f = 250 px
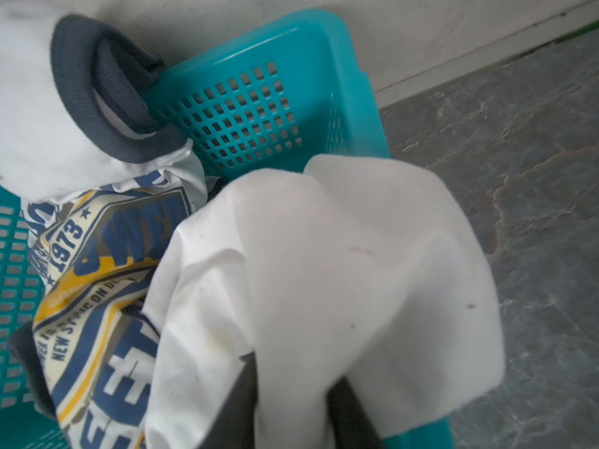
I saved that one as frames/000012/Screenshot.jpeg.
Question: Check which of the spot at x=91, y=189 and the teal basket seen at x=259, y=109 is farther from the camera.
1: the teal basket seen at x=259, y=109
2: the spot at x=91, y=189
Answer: 1

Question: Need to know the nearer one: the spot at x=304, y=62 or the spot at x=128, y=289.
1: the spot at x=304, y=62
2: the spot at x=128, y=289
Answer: 2

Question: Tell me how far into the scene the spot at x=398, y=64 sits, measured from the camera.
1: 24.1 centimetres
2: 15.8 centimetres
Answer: 1

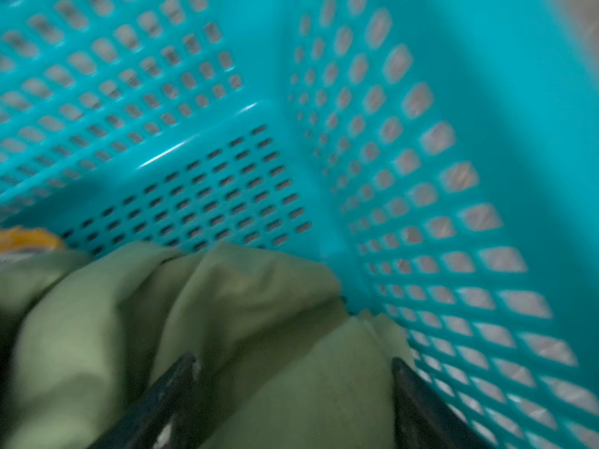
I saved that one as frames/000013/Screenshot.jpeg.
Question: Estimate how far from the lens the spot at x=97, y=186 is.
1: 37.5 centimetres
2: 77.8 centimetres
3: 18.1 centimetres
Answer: 3

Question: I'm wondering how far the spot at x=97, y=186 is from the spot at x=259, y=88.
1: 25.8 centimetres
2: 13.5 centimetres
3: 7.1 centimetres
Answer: 2

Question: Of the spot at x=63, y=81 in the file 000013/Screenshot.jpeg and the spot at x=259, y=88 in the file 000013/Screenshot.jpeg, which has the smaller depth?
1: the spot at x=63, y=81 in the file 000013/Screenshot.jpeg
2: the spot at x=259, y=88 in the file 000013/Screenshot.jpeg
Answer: 1

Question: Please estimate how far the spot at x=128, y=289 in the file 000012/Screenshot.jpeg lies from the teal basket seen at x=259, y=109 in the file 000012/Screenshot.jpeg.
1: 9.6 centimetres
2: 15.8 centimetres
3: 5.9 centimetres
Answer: 2

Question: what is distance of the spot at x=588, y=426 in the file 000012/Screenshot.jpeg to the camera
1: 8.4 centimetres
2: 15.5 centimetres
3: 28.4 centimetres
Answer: 2

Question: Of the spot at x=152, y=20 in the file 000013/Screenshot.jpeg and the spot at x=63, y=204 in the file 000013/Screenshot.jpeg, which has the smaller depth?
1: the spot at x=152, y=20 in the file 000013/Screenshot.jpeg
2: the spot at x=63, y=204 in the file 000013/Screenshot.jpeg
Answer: 1

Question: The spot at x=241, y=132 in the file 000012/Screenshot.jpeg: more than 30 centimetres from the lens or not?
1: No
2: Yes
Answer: 1

